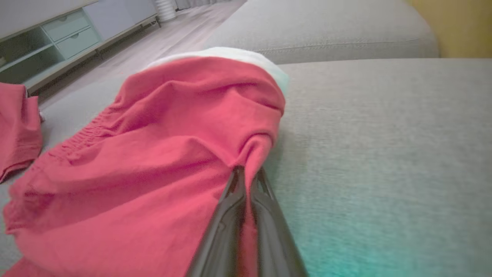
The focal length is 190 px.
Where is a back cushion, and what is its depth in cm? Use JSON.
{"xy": [327, 30], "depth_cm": 38.2}
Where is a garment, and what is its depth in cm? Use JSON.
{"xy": [153, 161], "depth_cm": 10.9}
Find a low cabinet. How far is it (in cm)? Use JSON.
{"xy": [57, 35], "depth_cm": 152.9}
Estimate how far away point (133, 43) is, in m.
2.208
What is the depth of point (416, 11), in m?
0.396
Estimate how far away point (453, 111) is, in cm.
13.3
